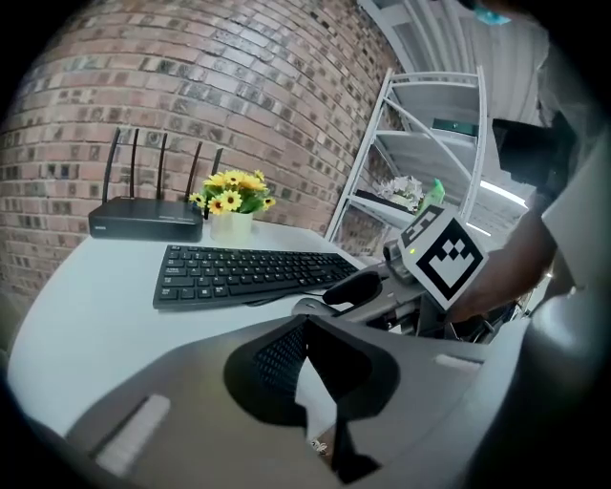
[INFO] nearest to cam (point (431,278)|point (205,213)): Point (431,278).
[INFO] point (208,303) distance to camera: 5.5 in.
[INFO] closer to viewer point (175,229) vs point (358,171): Point (175,229).
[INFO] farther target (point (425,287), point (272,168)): Point (272,168).
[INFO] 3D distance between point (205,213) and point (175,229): 4.6 in.
